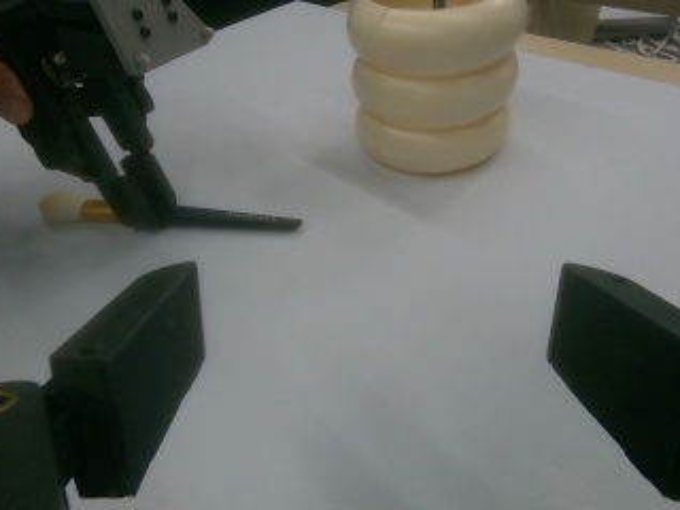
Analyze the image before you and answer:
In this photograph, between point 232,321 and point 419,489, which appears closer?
point 419,489

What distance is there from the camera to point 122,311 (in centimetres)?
7.5

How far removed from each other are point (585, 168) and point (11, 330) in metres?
0.345

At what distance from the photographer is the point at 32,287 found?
25.9 cm

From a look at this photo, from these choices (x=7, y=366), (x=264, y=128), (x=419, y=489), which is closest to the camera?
(x=419, y=489)

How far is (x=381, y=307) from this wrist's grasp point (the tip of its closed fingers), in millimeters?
117

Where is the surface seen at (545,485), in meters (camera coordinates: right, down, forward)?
(0.072, 0.081, 0.163)

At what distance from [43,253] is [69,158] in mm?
79

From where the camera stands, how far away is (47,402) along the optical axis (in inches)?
2.50

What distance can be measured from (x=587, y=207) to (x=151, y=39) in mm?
248

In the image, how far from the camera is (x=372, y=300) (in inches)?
9.10

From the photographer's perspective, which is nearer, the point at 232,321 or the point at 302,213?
the point at 232,321

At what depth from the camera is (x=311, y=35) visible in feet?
1.681

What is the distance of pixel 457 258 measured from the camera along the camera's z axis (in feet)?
0.813

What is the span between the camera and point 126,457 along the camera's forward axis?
0.066m

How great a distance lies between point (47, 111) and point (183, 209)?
0.091m

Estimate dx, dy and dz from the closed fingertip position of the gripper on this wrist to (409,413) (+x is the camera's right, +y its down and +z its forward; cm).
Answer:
(2.1, 5.8, 7.5)

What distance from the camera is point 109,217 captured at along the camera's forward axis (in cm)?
29.2

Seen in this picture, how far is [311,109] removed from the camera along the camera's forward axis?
38.7cm

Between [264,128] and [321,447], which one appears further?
[264,128]

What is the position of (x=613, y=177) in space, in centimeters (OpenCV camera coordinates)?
(16.8, -4.8, 28.5)

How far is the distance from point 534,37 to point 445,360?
17.47 inches

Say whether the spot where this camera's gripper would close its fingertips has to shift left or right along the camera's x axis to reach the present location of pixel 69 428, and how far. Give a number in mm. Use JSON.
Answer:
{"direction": "left", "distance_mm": 44}

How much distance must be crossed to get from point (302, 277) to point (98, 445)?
0.184 metres

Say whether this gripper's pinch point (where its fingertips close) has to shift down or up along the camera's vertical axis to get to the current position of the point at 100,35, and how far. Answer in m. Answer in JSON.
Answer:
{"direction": "up", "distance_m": 0.107}

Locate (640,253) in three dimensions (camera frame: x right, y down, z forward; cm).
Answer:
(15.4, -0.1, 23.7)

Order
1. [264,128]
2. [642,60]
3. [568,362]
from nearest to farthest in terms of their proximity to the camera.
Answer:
[568,362] → [264,128] → [642,60]
